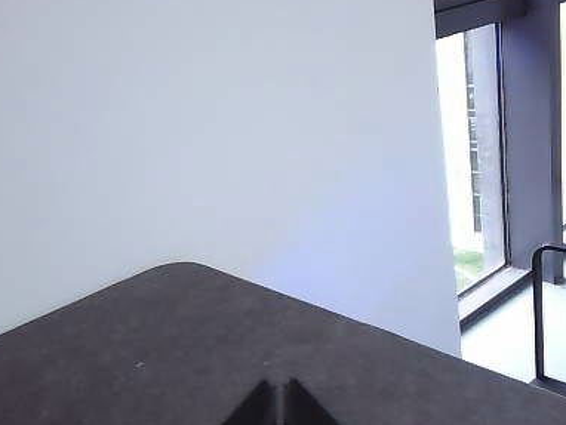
(1) i need the depth for pixel (x=372, y=80)
I need it in cm. Digits only.
Solution: 117.7
(2) Tell me the distance between the camera and pixel (x=260, y=325). I need it in cm. Digits only.
Solution: 73.5
(3) Estimate depth: pixel (x=234, y=292). I need it in cm. Digits only.
Solution: 82.8
(4) Pixel (x=77, y=418) is how far from pixel (x=202, y=110)? I need it in cm. Digits only.
Solution: 47.8
(5) How far back from the lens is pixel (x=202, y=110)? I need it in cm. Digits only.
Solution: 94.5
(6) Next, the distance between pixel (x=375, y=390) and pixel (x=234, y=292). I need it in cm. Digits only.
Solution: 28.9
(7) Give an estimate of the distance between pixel (x=372, y=80) and pixel (x=15, y=292). I need it in cm. Digits only.
Solution: 68.8
